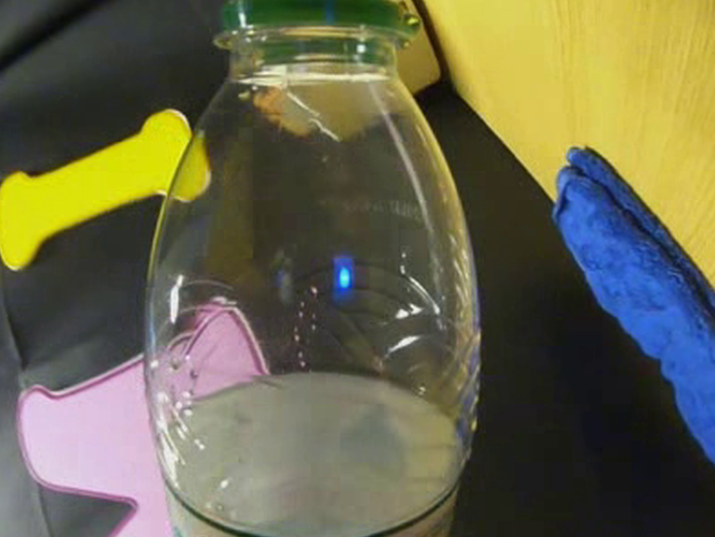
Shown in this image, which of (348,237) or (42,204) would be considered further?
(42,204)

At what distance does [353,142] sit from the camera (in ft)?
0.28

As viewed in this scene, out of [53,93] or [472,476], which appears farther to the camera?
[53,93]

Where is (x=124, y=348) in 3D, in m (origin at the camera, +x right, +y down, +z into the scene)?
(-0.233, 0.091, 0.556)

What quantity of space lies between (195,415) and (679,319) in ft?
0.91

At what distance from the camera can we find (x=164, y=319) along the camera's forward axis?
0.305 feet

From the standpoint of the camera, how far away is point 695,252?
0.836ft

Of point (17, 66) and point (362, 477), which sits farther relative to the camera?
point (17, 66)

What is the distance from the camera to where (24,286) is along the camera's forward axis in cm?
62.2

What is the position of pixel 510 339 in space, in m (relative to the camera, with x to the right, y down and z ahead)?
(0.130, 0.067, 0.486)

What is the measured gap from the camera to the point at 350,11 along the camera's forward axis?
8.6 cm

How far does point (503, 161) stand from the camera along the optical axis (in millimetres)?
541

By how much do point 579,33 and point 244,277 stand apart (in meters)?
0.22

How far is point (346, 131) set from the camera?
8.6 cm

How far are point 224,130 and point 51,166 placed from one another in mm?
727

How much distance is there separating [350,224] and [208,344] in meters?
0.03

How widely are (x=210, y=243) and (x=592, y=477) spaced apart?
0.44 metres

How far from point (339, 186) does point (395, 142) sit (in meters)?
0.01

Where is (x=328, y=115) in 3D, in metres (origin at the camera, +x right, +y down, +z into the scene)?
(-0.004, -0.026, 0.087)

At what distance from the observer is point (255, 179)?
8.6 cm

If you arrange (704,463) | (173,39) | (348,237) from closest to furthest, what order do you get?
(348,237) → (704,463) → (173,39)

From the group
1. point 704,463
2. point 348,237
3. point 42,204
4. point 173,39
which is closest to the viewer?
point 348,237

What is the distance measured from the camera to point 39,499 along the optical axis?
500 millimetres
